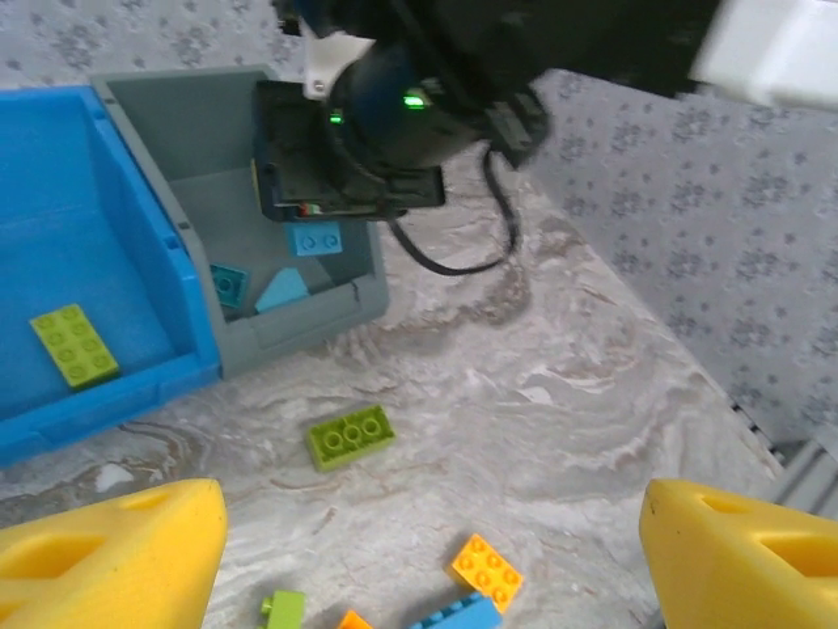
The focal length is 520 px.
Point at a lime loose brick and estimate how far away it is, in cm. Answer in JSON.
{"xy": [348, 437], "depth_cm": 40.9}
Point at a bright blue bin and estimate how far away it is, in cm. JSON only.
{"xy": [130, 249], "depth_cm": 42.2}
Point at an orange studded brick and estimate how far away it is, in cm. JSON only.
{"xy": [486, 570], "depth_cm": 37.3}
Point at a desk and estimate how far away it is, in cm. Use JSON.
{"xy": [563, 393], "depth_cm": 51.8}
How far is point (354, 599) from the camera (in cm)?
35.2
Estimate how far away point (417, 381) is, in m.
0.470
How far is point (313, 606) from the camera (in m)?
0.342
